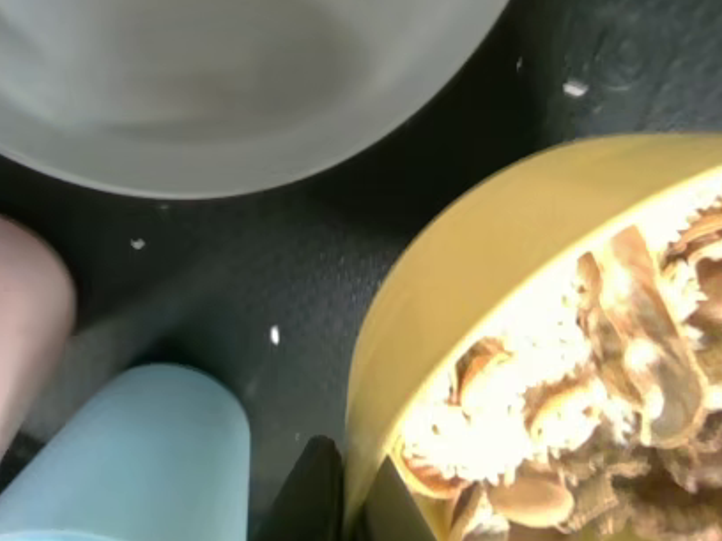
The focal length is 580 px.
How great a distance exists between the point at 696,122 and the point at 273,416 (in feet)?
0.54

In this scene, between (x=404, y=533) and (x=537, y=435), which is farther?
(x=537, y=435)

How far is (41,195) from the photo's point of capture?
0.17 meters

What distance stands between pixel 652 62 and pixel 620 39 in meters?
0.01

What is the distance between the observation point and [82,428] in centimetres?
16.1

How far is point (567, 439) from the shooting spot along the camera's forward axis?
0.425 feet

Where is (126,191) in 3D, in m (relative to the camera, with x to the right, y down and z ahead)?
(-0.063, -0.021, 0.152)

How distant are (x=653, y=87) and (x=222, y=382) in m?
0.16

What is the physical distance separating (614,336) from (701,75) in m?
0.09

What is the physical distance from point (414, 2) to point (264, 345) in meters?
0.12

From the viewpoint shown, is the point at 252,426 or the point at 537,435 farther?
the point at 252,426

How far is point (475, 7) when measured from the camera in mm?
150

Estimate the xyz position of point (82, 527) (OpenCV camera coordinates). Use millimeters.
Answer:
(-60, 56, 123)

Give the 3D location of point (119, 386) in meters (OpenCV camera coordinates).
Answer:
(-0.079, 0.038, 0.185)

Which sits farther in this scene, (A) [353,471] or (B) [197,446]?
(B) [197,446]

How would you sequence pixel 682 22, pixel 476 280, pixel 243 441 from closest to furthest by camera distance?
pixel 476 280 → pixel 682 22 → pixel 243 441

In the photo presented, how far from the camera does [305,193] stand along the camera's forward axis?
0.567 ft

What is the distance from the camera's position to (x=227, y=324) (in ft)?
0.63

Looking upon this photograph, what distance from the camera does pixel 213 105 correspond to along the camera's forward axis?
16.1 centimetres

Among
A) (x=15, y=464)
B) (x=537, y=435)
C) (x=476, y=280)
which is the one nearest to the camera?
(x=476, y=280)

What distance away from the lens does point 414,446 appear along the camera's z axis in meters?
0.12

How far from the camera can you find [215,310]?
190mm

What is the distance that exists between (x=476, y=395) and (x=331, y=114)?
86mm
